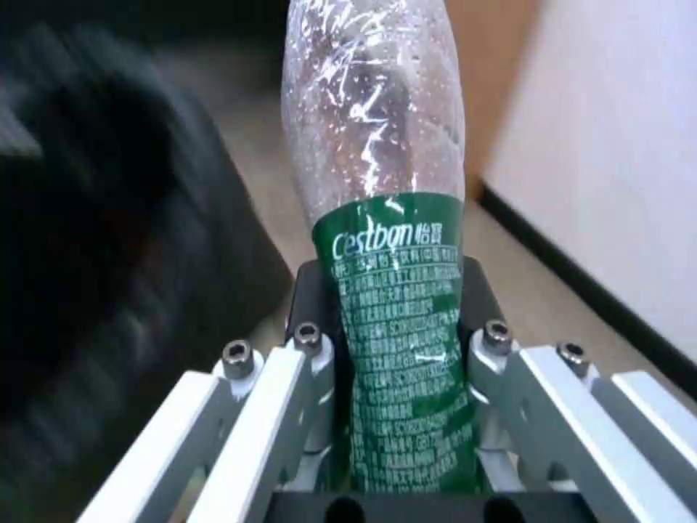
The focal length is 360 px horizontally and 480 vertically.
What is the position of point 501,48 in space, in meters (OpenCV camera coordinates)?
(0.326, -0.345, 0.754)

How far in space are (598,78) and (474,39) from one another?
0.239 meters

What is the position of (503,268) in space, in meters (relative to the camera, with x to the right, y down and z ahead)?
(0.350, 0.011, 0.799)

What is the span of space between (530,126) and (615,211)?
0.215m

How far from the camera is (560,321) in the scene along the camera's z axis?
2.419 ft

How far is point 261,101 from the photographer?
102.6 centimetres

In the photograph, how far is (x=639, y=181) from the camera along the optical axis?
2.154ft

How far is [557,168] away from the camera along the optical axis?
76.4 cm

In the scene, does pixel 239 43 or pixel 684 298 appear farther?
pixel 239 43

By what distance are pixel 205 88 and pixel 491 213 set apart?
809 millimetres

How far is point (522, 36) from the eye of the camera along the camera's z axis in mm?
745

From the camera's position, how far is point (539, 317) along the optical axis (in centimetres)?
73.5

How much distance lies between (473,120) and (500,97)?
0.231 feet

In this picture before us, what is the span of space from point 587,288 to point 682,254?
16.6cm

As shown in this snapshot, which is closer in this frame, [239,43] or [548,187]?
[548,187]

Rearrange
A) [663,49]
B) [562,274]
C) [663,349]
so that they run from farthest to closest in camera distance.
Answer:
1. [562,274]
2. [663,349]
3. [663,49]

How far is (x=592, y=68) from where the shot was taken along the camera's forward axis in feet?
2.185

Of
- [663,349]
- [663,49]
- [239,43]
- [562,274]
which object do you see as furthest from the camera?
[239,43]

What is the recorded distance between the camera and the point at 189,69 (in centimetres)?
90.0

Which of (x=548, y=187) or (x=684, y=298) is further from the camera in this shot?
(x=548, y=187)

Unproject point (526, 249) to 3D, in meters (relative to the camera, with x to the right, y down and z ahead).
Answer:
(0.430, -0.022, 0.852)

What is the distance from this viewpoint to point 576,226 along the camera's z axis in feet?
2.505

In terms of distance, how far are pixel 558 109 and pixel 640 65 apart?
140mm
